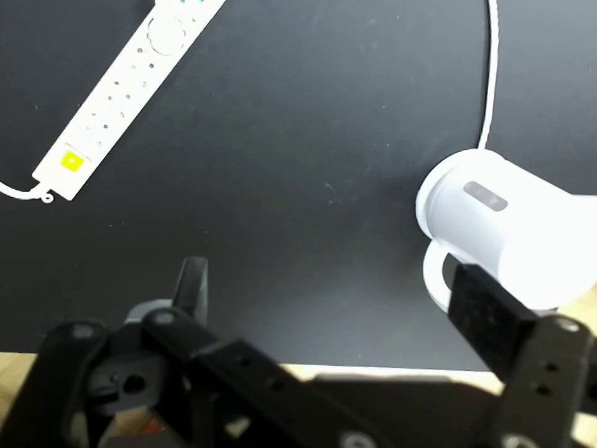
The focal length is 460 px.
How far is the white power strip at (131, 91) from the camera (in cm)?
46.0
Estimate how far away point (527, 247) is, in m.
0.455
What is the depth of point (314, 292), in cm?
65.7
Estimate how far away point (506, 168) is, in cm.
53.1
